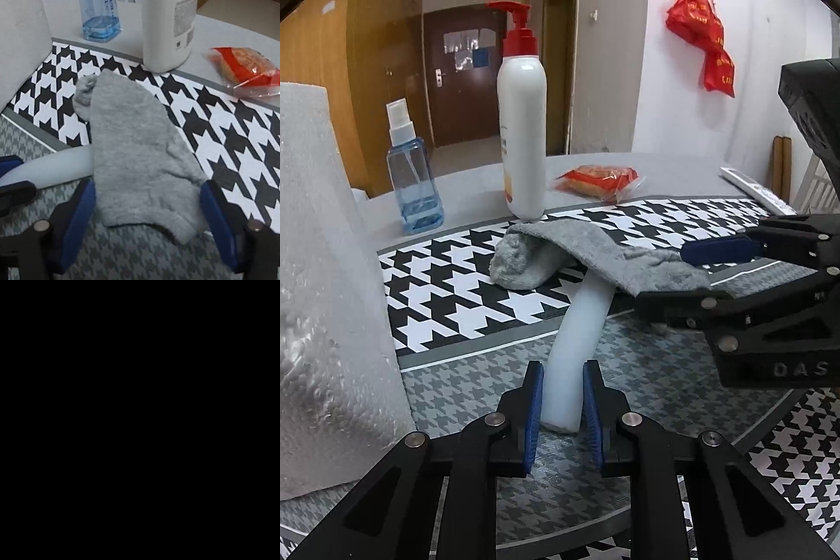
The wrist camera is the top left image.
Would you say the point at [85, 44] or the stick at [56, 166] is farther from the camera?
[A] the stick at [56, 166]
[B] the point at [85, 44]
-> [B] the point at [85, 44]
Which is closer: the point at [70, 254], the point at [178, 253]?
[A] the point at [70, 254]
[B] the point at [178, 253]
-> [A] the point at [70, 254]
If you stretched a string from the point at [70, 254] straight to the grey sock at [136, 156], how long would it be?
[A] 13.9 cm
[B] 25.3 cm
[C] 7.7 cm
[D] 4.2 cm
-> [C] 7.7 cm
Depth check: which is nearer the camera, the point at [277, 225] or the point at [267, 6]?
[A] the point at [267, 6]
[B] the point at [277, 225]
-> [B] the point at [277, 225]
